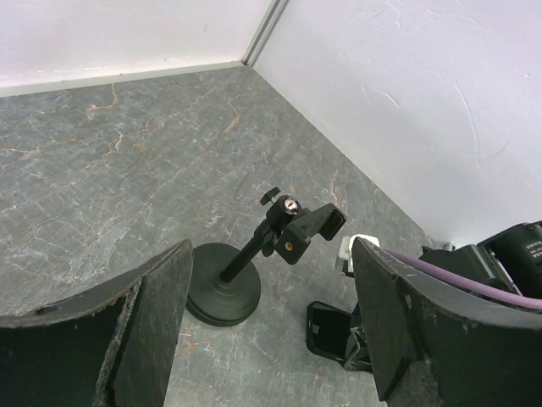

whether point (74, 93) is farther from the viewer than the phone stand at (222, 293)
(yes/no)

yes

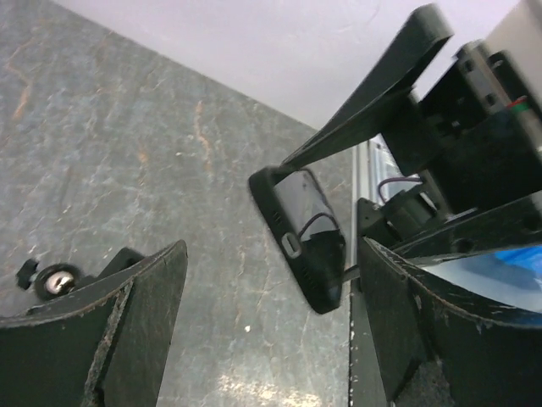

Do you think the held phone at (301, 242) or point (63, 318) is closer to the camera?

point (63, 318)

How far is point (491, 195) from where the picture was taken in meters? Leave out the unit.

0.170

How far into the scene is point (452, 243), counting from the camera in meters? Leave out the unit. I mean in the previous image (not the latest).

0.846

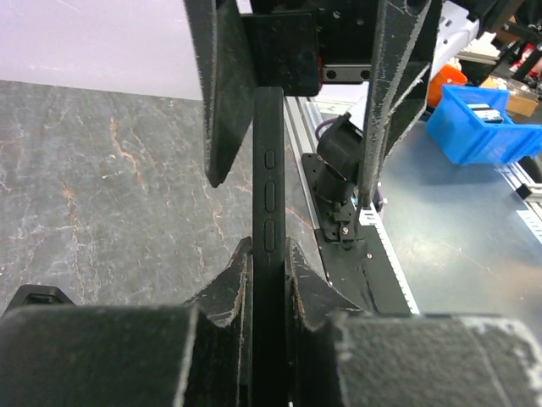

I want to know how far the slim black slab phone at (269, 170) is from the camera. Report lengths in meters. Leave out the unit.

0.128

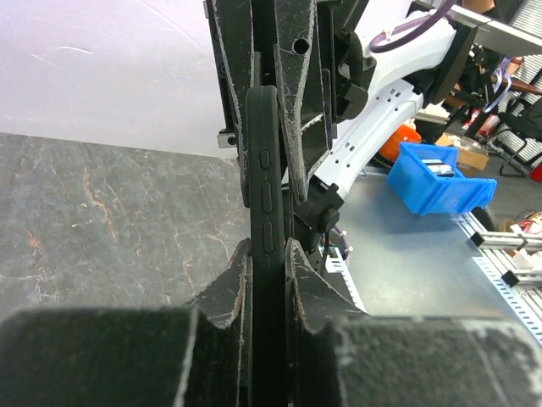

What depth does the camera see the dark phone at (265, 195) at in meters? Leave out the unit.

0.122

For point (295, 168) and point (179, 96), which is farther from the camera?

point (179, 96)

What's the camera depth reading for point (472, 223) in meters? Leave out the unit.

0.848

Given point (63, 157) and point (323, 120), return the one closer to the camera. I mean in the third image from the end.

point (63, 157)

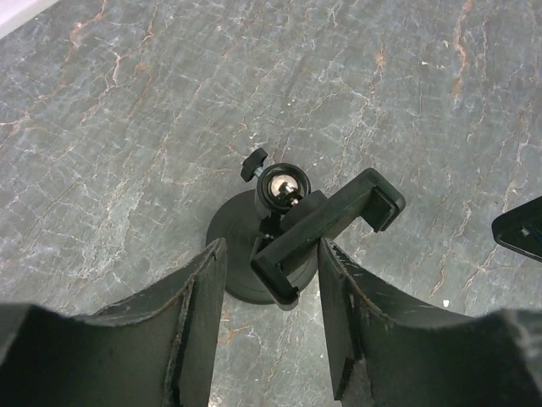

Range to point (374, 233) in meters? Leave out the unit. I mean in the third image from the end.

0.555

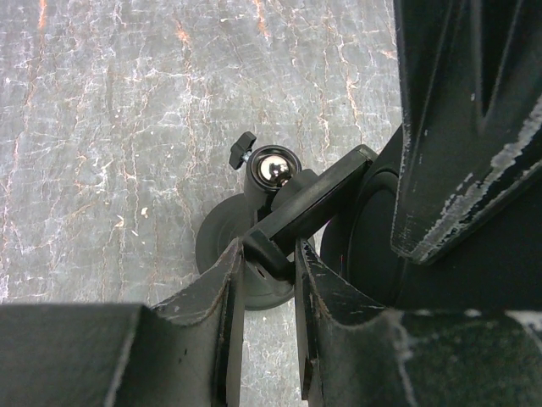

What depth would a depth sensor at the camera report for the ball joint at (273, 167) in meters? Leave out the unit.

0.154

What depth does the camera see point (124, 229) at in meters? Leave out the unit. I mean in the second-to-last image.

0.322

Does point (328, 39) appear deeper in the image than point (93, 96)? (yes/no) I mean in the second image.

yes

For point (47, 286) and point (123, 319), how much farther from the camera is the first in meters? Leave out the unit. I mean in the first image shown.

0.249

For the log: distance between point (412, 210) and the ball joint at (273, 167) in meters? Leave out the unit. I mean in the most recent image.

0.085

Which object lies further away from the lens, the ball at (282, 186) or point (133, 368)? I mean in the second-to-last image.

ball at (282, 186)

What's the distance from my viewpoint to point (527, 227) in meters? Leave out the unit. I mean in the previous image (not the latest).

0.184

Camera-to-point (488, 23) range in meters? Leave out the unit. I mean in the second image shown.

0.561

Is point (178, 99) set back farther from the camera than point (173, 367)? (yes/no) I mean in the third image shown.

yes

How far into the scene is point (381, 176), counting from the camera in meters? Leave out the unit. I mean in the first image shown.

0.863

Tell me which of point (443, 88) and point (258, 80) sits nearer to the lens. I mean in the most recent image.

point (443, 88)

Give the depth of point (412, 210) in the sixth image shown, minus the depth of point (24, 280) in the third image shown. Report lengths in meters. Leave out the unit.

-0.310

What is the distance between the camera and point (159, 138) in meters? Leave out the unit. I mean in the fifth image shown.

0.352

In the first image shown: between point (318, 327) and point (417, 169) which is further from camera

point (417, 169)

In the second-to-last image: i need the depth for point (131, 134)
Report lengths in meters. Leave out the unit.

0.350

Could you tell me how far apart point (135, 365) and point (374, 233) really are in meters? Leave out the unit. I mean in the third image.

0.555

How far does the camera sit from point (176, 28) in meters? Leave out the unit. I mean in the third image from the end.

0.602

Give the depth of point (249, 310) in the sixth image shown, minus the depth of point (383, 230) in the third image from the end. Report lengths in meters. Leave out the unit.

-0.424

